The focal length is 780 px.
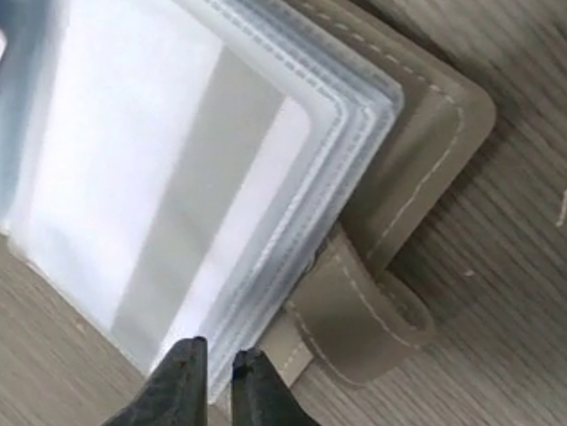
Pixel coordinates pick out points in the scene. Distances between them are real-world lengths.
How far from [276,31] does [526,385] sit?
0.263 ft

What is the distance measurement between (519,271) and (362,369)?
3.3 cm

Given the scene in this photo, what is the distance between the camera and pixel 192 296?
152mm

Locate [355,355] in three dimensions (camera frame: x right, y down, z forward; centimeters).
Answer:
(1.3, 2.6, 14.1)

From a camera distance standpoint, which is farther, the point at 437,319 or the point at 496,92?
the point at 437,319

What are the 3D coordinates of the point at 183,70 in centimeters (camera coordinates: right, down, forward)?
(-1.6, -2.3, 12.6)

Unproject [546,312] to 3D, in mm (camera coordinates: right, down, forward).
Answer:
(45, 17, 134)

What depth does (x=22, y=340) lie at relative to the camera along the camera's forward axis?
0.752 ft

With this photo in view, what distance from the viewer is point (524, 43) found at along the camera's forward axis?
0.113 m

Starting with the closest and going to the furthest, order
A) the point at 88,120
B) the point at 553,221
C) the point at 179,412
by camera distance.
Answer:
1. the point at 179,412
2. the point at 553,221
3. the point at 88,120

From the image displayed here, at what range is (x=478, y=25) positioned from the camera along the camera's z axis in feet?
0.377

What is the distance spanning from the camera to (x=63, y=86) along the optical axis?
145 millimetres

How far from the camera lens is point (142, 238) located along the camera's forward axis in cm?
15.3

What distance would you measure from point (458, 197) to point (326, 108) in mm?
30

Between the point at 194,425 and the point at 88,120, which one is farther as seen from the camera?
the point at 88,120

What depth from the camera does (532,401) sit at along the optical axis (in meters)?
0.146

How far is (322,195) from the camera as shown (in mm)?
124

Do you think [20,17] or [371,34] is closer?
[371,34]

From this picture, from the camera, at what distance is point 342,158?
0.120 m

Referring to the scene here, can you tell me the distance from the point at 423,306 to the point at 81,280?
0.077 m

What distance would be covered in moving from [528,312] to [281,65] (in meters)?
0.061

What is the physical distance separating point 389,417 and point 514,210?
6.2cm

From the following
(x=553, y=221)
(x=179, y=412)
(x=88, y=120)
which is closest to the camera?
(x=179, y=412)
